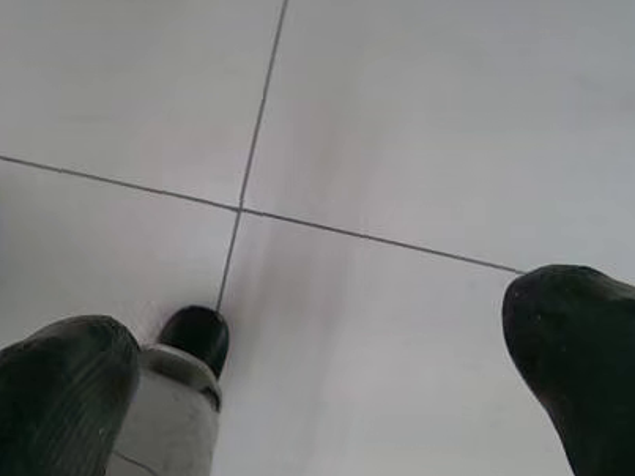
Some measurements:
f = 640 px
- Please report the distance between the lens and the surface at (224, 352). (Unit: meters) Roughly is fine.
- 0.61 m.
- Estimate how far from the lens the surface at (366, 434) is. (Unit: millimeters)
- It's roughly 629 mm from the lens.
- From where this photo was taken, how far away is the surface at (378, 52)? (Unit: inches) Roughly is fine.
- Close to 25 in.
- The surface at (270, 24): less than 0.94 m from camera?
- Yes.
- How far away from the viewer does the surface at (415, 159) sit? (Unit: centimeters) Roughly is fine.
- Roughly 62 cm from the viewpoint.
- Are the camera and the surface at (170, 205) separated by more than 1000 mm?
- No.
